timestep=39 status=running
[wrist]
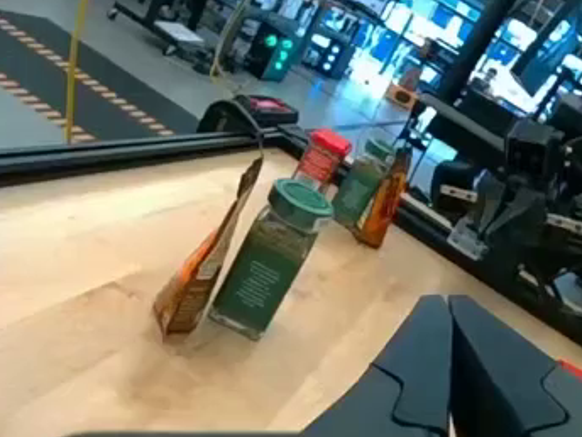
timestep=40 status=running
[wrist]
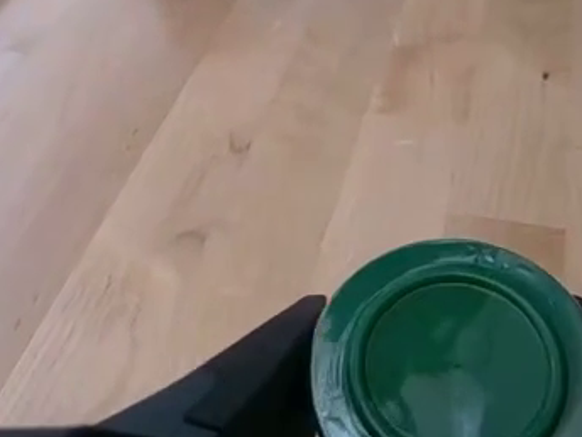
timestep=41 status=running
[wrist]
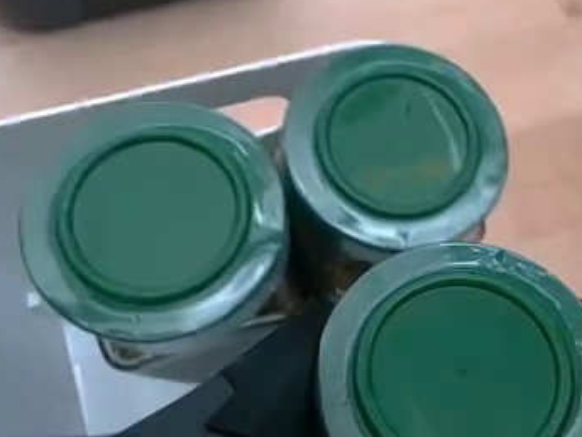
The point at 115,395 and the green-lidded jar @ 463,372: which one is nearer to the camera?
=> The green-lidded jar @ 463,372
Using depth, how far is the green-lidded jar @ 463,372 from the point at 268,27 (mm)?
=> 198 millimetres
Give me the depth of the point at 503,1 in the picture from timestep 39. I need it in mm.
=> 1064 millimetres
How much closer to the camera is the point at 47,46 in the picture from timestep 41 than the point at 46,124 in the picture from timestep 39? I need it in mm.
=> 2105 millimetres
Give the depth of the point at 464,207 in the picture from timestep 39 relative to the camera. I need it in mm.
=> 588 millimetres
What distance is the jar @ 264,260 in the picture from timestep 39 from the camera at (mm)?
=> 381 millimetres
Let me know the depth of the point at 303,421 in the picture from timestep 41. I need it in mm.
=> 79 millimetres
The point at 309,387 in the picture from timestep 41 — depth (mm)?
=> 80 millimetres
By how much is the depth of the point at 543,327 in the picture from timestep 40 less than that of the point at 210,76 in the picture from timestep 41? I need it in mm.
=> 63 millimetres
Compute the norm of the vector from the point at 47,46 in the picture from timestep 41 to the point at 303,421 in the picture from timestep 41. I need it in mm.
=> 210 millimetres
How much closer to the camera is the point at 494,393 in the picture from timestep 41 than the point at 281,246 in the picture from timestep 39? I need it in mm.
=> 302 millimetres
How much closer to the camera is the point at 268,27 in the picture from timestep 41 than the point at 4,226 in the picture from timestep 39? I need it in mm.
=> 131 millimetres
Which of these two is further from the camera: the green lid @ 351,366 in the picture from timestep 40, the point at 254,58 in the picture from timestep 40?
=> The point at 254,58 in the picture from timestep 40
